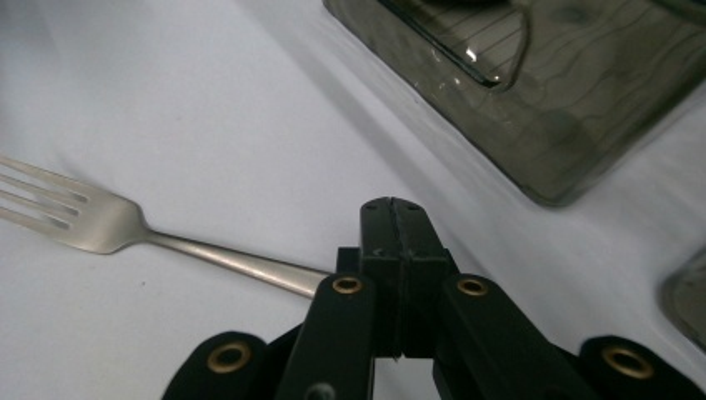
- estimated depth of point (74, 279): 5.2 inches
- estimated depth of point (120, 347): 4.7 inches
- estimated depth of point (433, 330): 2.9 inches
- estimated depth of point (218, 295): 4.8 inches
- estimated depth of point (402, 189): 5.2 inches
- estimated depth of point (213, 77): 6.6 inches
